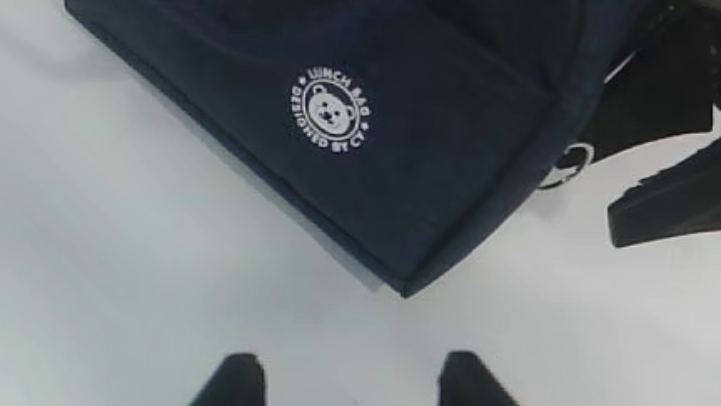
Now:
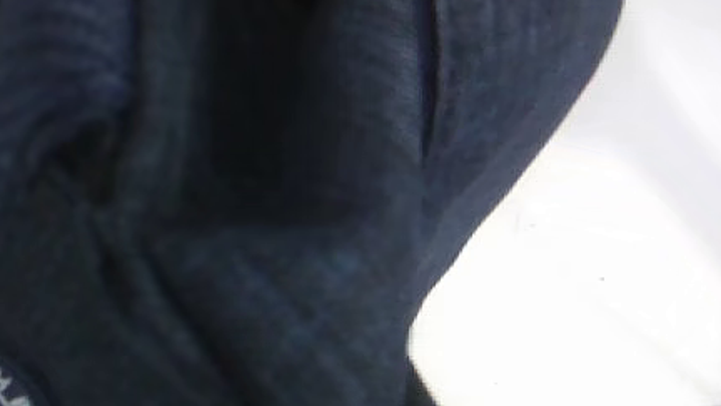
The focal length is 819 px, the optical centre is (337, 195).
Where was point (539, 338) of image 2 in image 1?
out of view
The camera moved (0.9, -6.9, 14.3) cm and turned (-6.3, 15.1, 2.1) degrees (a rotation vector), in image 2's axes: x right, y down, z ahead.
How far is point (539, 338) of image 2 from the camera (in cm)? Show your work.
In image 1: out of view, so can't triangulate
Depth by eye ~ 31.1 cm
